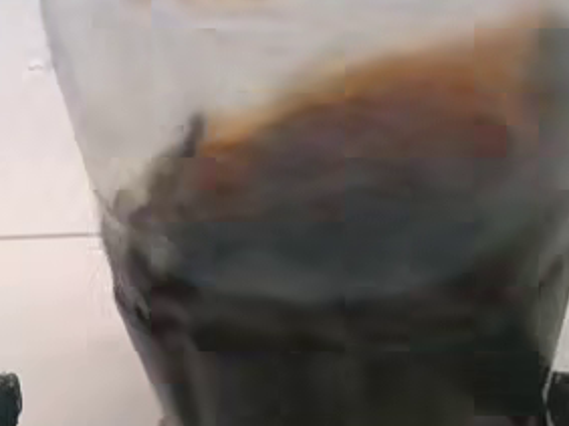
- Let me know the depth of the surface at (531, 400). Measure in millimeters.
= 97
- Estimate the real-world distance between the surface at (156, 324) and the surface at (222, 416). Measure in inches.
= 0.5
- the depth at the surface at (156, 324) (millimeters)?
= 91
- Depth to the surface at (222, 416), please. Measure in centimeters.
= 9.1
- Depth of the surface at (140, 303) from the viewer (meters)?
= 0.093
